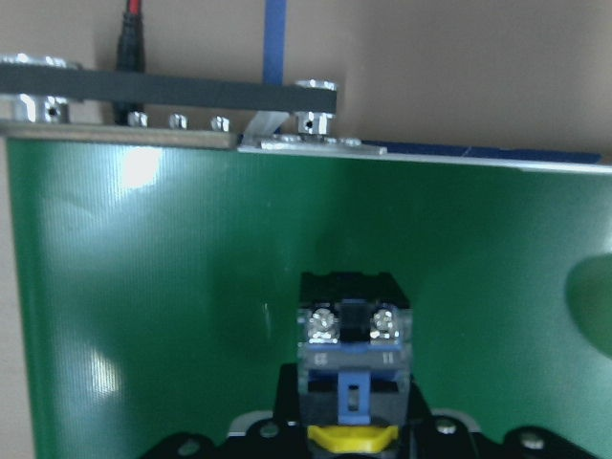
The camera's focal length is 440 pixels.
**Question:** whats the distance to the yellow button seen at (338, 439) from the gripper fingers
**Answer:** Estimated at 1.6 inches.

